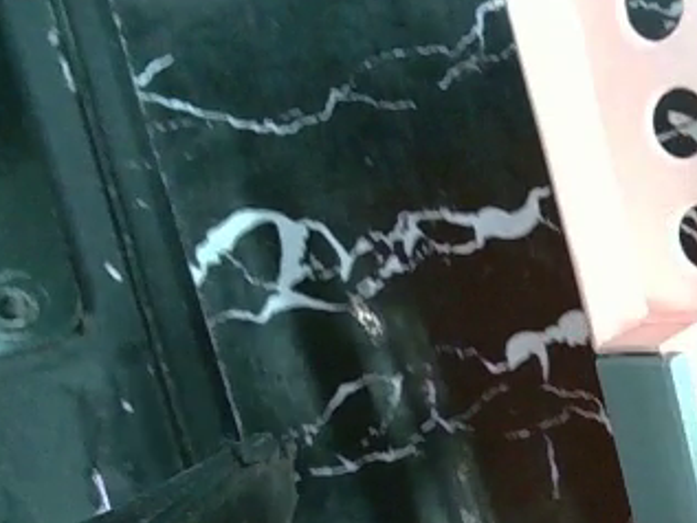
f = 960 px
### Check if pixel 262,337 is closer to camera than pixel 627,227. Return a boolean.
false

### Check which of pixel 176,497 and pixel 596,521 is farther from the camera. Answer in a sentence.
The farther one is pixel 596,521.

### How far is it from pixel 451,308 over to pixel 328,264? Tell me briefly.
Somewhere around 33mm.

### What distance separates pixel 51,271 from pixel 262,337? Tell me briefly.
Approximately 49mm.

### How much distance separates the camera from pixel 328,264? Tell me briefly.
244mm from the camera.

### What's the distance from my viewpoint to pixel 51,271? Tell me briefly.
238mm, roughly.

